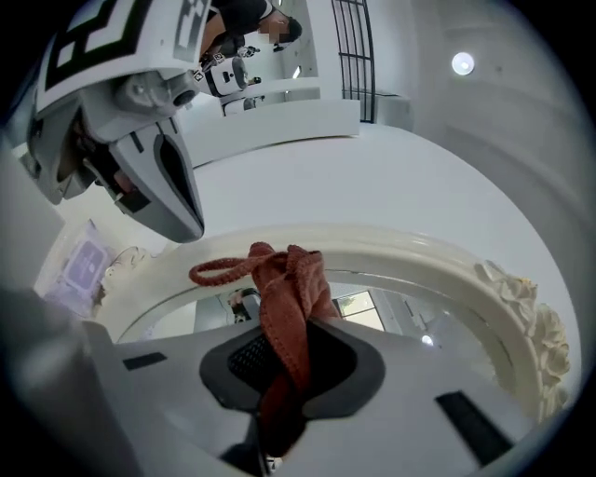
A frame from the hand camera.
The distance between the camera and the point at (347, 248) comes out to 13 centimeters.
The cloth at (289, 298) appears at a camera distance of 9 centimeters.
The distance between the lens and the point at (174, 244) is 16 centimeters.
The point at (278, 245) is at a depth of 14 centimeters.
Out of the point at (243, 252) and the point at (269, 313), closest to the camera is the point at (269, 313).
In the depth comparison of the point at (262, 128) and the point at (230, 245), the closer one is the point at (230, 245).
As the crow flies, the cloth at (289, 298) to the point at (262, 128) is 96 centimeters.
